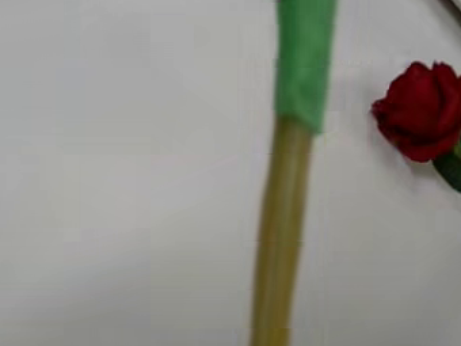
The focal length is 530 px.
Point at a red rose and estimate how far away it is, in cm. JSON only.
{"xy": [422, 113], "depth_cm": 45.5}
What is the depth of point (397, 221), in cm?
44.0
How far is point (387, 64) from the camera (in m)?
0.554
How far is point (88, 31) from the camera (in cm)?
35.6
